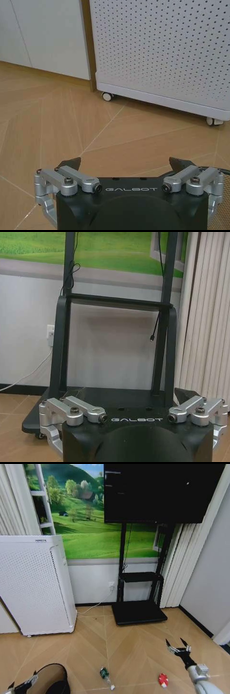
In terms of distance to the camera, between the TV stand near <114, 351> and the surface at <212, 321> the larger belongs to the TV stand near <114, 351>.
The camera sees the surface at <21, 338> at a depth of 43.4 in.
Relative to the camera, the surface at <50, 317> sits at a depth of 43.1 in.
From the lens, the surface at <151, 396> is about 41.6 in away.
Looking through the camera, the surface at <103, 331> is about 44.1 in away.
